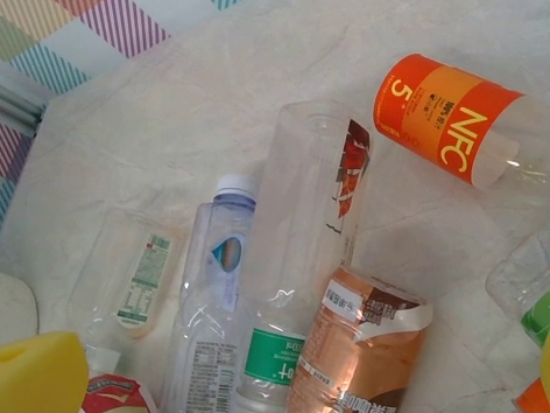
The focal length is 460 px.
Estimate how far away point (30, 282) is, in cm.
52.7
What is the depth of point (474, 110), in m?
0.245
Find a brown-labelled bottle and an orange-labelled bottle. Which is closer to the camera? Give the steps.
Brown-labelled bottle: pixel (351, 365), depth ≈ 22.3 cm
Orange-labelled bottle: pixel (450, 120), depth ≈ 25.2 cm
Comparison: 22.3 < 25.2
Closer: brown-labelled bottle
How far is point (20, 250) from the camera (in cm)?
57.6
